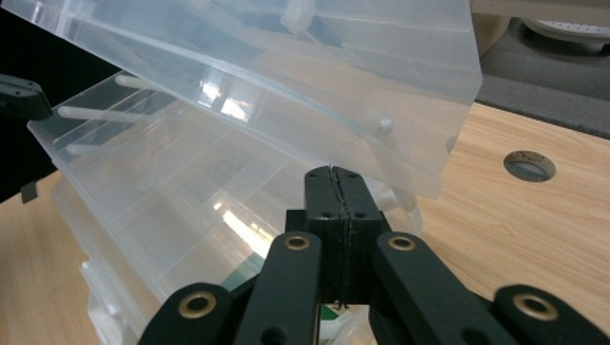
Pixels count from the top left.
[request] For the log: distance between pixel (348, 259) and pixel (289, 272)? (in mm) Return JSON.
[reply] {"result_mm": 24}
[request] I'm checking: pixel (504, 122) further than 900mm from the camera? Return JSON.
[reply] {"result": false}
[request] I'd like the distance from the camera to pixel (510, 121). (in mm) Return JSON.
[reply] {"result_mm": 406}
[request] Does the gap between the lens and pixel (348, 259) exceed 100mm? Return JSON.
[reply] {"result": false}
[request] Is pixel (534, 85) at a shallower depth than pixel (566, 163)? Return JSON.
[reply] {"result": false}
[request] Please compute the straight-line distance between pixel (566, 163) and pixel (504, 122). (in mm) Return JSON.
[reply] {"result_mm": 87}
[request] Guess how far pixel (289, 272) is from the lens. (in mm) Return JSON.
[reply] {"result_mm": 62}
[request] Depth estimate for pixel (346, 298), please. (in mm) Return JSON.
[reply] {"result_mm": 82}
